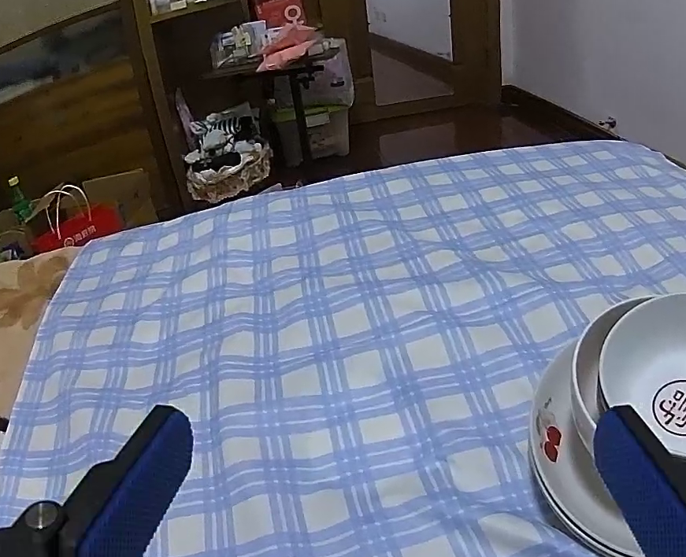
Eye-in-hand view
Input: The surface at <685, 144> — depth, in feet?
Output: 4.0
Input: Give me the depth of the surface at <546, 514>. Report lengths in feet.
Output: 0.8
Input: Depth estimate for the surface at <94, 38>, please. Report lengths in feet.
Output: 4.1
